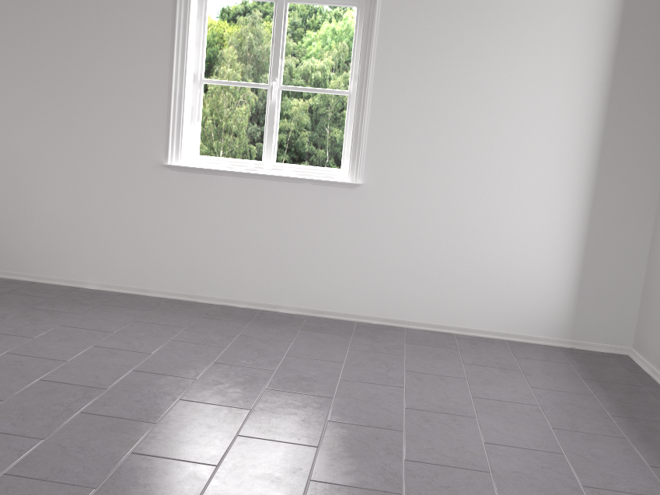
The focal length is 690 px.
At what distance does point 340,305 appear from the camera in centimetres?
431

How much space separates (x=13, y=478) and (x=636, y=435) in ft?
7.82

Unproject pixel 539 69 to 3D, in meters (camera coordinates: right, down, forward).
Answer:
(1.20, -1.02, 3.99)

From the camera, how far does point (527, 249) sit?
4134 millimetres

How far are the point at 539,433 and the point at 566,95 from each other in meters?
2.08

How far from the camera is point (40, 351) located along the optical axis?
3174 mm

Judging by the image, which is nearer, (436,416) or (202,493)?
(202,493)

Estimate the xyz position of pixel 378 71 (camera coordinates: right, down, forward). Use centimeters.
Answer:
(28, -104, 409)

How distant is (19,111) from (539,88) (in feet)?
10.5

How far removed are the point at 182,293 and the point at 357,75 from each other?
5.75ft

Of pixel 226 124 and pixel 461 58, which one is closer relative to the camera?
pixel 461 58

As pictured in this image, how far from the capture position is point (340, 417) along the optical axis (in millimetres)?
2758

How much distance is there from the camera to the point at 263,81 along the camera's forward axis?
438cm

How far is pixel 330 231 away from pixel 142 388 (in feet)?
5.73

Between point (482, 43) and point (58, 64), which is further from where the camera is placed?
point (58, 64)

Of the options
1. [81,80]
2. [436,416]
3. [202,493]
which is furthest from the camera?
[81,80]

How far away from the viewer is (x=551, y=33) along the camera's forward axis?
13.0 ft

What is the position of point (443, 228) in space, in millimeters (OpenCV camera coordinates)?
(682, -117, 4170)

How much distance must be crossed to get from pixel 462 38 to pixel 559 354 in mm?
1906

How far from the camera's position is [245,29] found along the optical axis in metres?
4.34

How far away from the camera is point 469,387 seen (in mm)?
3291

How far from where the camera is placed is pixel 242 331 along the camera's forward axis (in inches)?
151

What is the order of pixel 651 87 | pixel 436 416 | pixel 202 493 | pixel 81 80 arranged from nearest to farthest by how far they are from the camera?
pixel 202 493
pixel 436 416
pixel 651 87
pixel 81 80
